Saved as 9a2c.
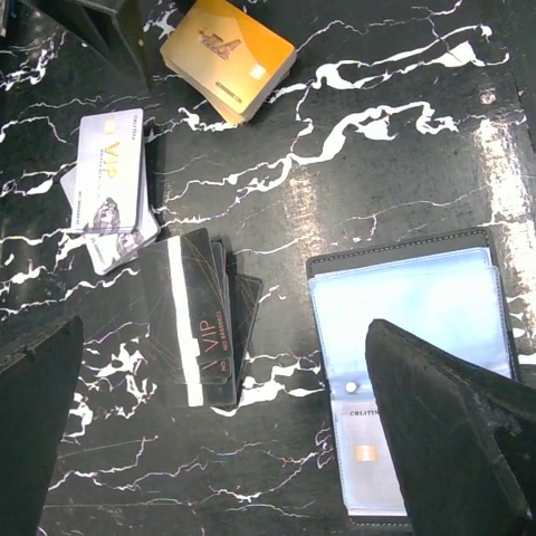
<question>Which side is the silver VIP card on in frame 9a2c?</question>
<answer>left</answer>
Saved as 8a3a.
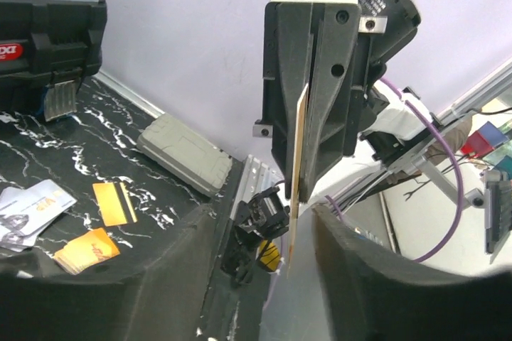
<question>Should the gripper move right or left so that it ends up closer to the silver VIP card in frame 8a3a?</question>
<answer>left</answer>
